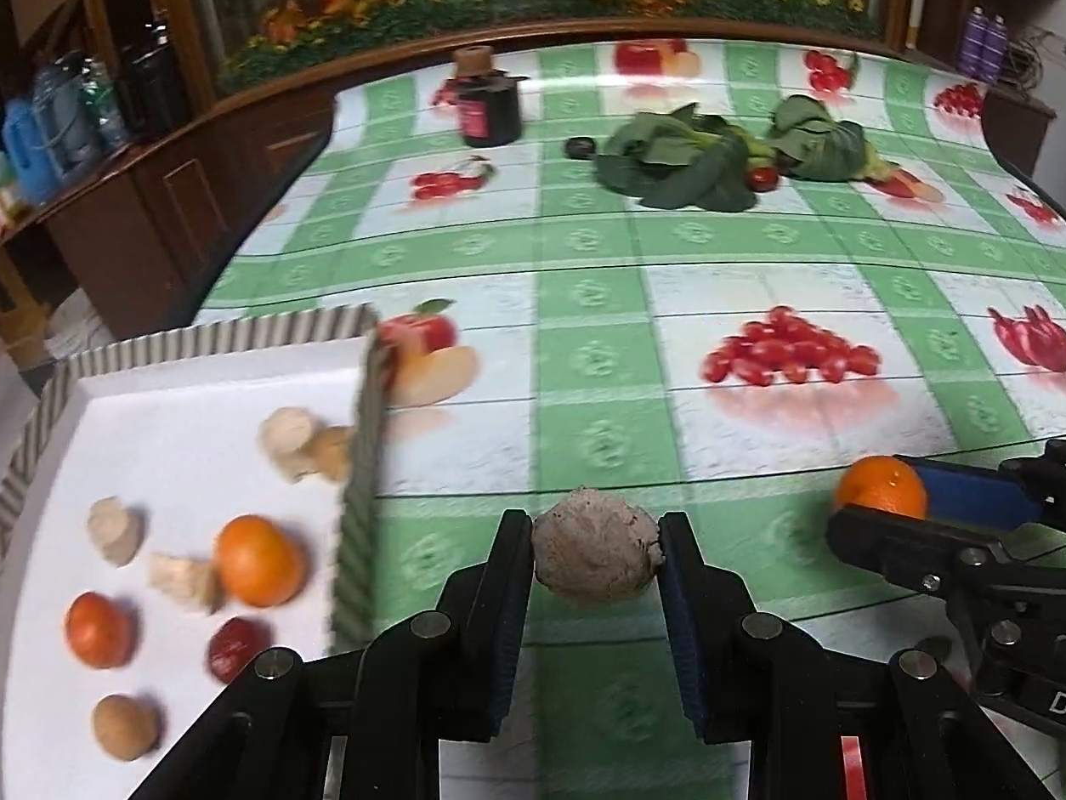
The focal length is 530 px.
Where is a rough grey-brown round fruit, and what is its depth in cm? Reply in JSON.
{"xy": [595, 557], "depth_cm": 11.2}
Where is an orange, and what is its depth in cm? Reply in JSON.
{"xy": [884, 489], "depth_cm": 13.7}
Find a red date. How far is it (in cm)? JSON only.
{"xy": [235, 649], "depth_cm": 13.4}
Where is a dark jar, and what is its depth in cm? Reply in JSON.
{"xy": [490, 104], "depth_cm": 38.9}
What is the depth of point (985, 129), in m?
0.454
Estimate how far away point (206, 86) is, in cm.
84.2
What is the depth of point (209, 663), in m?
0.129
